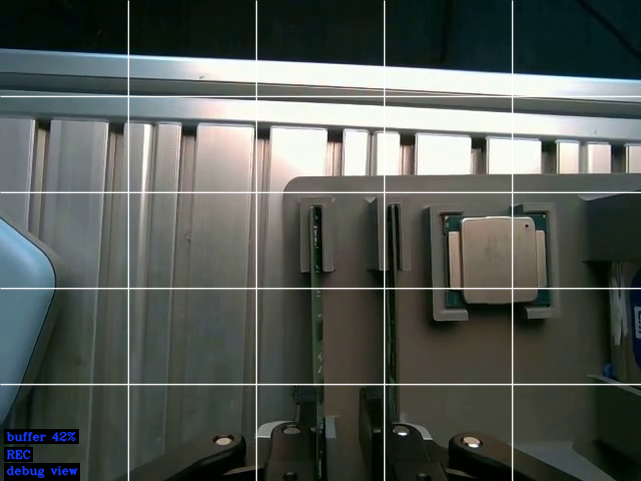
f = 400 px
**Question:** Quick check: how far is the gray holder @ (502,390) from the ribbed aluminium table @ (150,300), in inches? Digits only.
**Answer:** 7.5

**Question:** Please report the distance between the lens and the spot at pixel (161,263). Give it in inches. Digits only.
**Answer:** 8.3

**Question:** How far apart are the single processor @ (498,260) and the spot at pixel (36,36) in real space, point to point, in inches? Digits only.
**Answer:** 52.6

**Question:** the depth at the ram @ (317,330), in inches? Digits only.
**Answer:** 7.2

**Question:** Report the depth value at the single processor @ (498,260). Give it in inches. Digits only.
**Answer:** 7.6

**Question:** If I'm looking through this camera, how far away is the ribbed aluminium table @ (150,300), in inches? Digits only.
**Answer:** 8.3

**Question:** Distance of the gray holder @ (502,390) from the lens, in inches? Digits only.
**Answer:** 8.0

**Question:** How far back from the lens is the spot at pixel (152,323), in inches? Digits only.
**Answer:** 8.3

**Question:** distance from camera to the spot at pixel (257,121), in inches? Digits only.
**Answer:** 8.5

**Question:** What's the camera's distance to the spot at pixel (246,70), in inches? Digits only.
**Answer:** 8.5

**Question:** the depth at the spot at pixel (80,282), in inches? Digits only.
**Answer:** 8.2

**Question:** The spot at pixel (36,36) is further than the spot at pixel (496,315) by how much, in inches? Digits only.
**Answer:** 33.3

